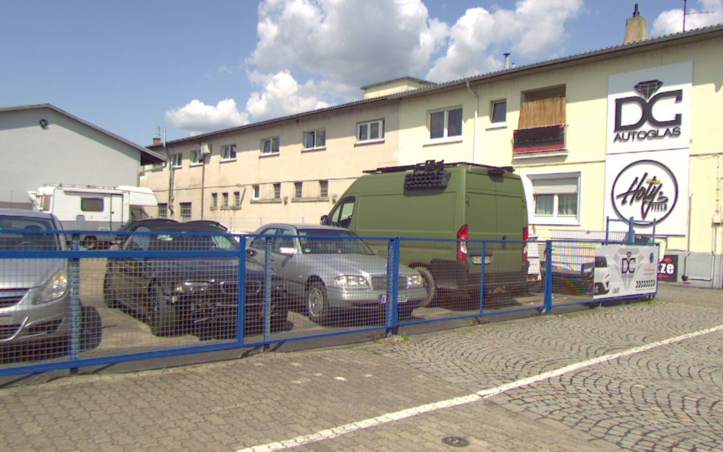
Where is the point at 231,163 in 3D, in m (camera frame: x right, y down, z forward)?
(-8.29, -3.83, 37.36)

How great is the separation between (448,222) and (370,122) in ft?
61.3

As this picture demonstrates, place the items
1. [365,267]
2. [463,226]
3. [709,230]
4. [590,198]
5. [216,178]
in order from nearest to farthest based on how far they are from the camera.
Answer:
[365,267]
[463,226]
[709,230]
[590,198]
[216,178]

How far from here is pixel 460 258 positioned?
10.3 meters

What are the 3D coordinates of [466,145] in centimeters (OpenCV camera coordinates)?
(421, -311, 2415)

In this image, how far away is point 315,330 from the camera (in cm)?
780

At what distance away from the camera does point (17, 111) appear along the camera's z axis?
98.0 feet

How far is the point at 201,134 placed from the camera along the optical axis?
3908 cm

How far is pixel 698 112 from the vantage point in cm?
1811

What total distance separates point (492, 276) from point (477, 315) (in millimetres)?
693

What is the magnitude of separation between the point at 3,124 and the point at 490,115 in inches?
950

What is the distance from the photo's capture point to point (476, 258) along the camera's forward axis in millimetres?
9111

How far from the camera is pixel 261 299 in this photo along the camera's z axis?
742cm

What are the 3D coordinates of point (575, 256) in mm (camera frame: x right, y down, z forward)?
(5350, 737, 15139)

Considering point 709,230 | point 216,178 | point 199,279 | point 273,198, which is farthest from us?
point 216,178

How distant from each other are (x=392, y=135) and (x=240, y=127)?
39.7 feet

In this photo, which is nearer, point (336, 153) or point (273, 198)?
point (336, 153)

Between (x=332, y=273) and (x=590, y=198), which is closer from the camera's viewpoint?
(x=332, y=273)

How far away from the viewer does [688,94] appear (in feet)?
60.0

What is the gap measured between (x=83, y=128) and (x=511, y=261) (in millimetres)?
28421

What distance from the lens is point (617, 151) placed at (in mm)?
19768

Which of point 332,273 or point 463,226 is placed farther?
point 463,226

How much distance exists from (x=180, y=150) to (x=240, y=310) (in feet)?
124
